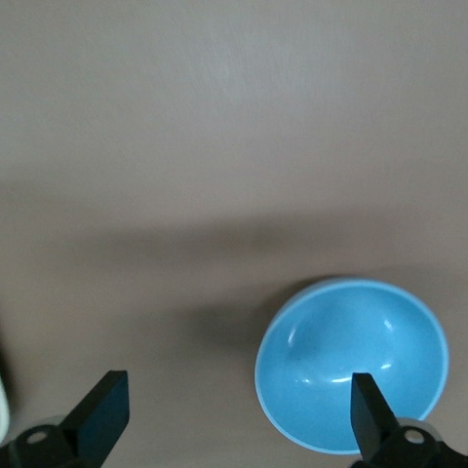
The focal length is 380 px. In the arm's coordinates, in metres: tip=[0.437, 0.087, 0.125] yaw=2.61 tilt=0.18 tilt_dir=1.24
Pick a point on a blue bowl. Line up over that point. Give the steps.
Blue bowl: at (343, 327)
Spot straight below the gripper: (245, 273)
Offset right in the picture ≈ 0.075 m
Offset up in the picture ≈ -0.042 m
Picture right, in the arm's axes = (cos(yaw), sin(yaw)) = (cos(2.61), sin(2.61)) = (-0.862, 0.507)
Picture up, in the arm's axes = (-sin(yaw), cos(yaw)) = (-0.507, -0.862)
Move = offset right * picture right + offset up * picture up = 0.075 * (-0.862, 0.507) + (-0.042) * (-0.507, -0.862) = (-0.043, 0.074) m
Target = tip + move = (0.437, 0.087) + (-0.043, 0.074) = (0.394, 0.161) m
Length of the move = sqrt((-0.043)^2 + 0.074^2) = 0.086 m
Lined up before the move (within 0.02 m)? 0.086 >= 0.02, so no
